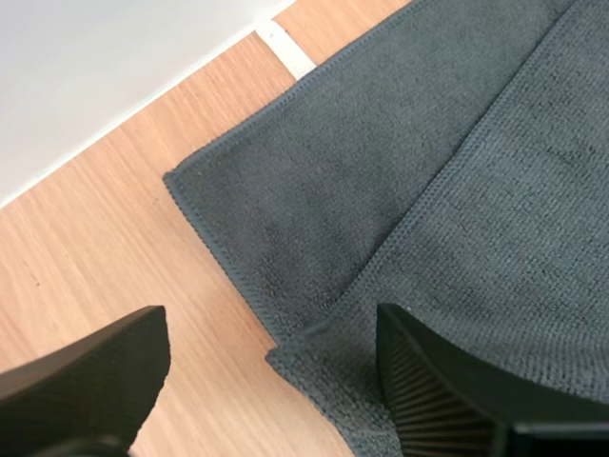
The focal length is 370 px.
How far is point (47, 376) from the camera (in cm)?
6.7
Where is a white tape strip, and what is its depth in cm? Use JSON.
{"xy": [286, 49], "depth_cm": 16.7}
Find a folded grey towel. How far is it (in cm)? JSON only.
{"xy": [457, 171], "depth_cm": 15.6}
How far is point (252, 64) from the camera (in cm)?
16.6
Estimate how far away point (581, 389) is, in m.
0.13
